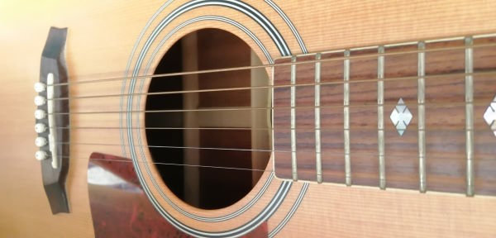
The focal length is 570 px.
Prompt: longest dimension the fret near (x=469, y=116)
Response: Around 5.4 cm, longest side.

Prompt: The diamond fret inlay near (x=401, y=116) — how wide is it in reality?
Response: That'd be about 0.8 cm.

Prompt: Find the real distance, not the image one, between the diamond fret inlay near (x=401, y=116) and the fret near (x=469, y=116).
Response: Looks like 2.4 cm.

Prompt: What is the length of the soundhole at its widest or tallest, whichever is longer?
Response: I'd say 10.4 cm.

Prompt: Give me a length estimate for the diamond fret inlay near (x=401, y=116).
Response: Roughly 1.3 cm at its longest.

